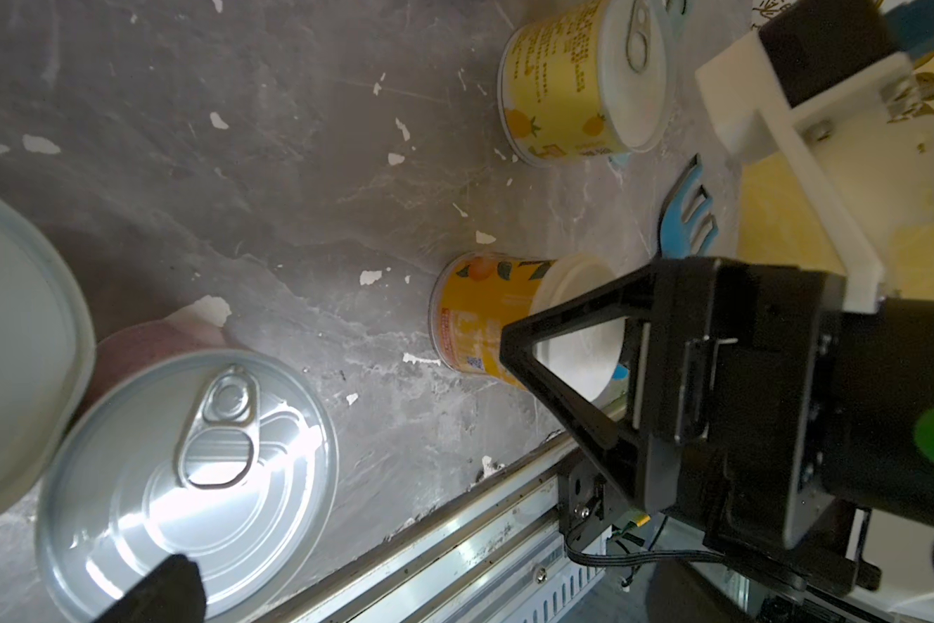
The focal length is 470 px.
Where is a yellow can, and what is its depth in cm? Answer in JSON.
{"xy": [585, 69], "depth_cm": 22.2}
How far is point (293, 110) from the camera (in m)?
0.192
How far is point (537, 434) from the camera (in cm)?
32.3
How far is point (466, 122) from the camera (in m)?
0.251
